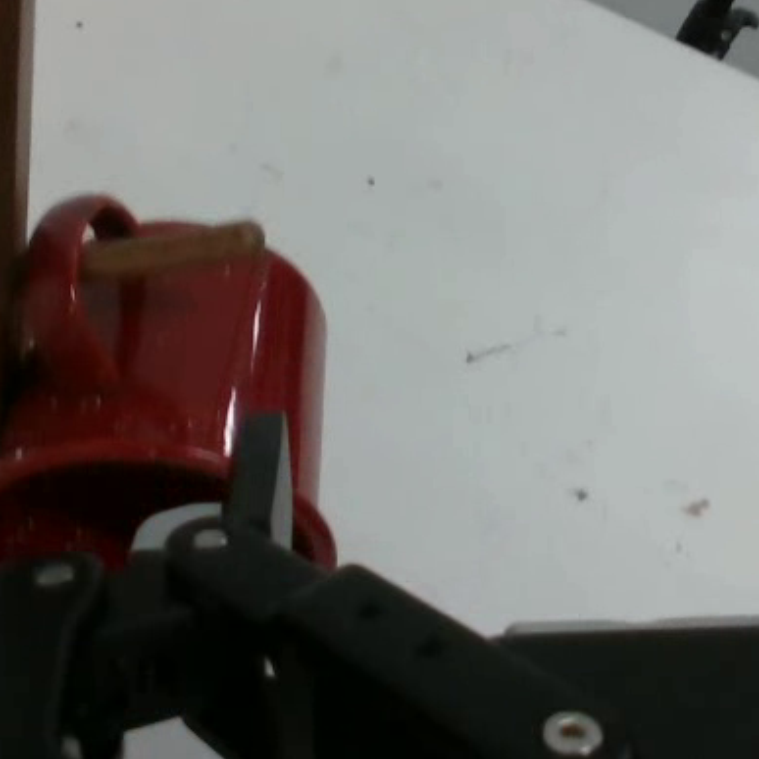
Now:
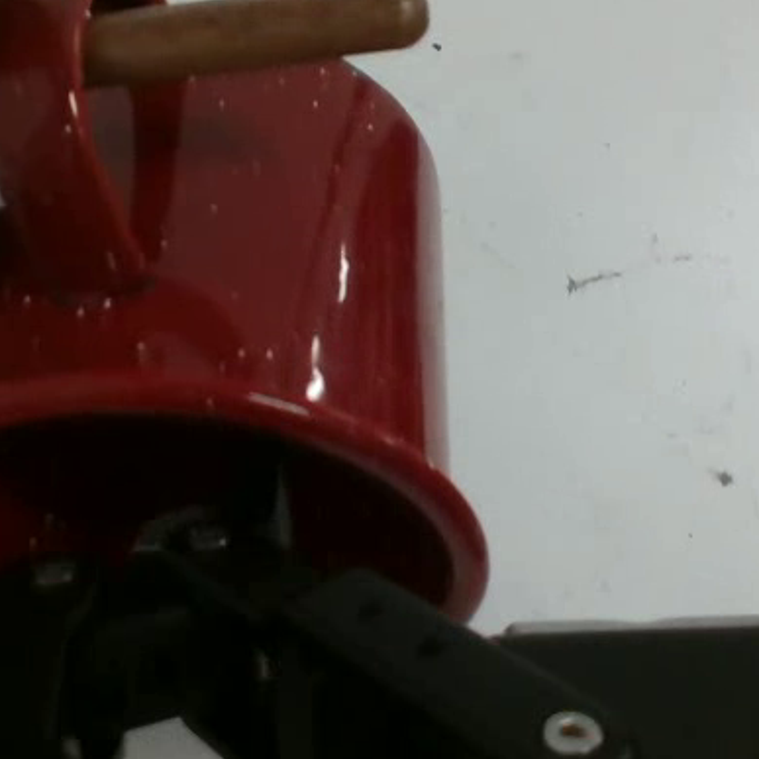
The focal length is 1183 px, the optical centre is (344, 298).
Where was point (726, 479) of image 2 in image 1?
[582, 495]
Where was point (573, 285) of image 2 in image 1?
[471, 358]
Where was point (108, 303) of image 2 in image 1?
[99, 400]
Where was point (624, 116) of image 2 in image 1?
[519, 222]
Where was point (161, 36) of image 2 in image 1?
[122, 257]
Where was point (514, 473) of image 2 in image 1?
[420, 499]
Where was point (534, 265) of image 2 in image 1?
[442, 343]
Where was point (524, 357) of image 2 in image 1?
[431, 413]
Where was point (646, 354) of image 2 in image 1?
[526, 406]
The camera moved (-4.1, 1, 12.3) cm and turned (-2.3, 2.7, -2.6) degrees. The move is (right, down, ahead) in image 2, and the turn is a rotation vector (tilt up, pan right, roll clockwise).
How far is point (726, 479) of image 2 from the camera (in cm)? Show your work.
In image 1: (582, 495)
Lens distortion: small
Corrected for the turn = (582, 495) rotated by (2.3, -2.7, 2.6) degrees = (515, 454)
Shift in x = 515 - 726 = -211 px
Pixels from centre = 515 - 344 = 171 px
Depth = (focal length * move right - pixels from centre * move ahead) / shift = (1183 * (-4.1) - 171 * 12.3) / (-211) = (-4850.3 - 2103.3) / (-211) = -6953.6 / (-211) = 33.0 cm
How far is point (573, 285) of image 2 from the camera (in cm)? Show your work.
In image 1: (471, 358)
Lens distortion: small
Corrected for the turn = (471, 358) rotated by (2.3, -2.7, 2.6) degrees = (413, 315)
Shift in x = 413 - 573 = -160 px
Pixels from centre = 413 - 344 = 69 px
Depth = (focal length * move right - pixels from centre * move ahead) / shift = (1183 * (-4.1) - 69 * 12.3) / (-160) = (-4850.3 - 848.7) / (-160) = -5699 / (-160) = 35.6 cm
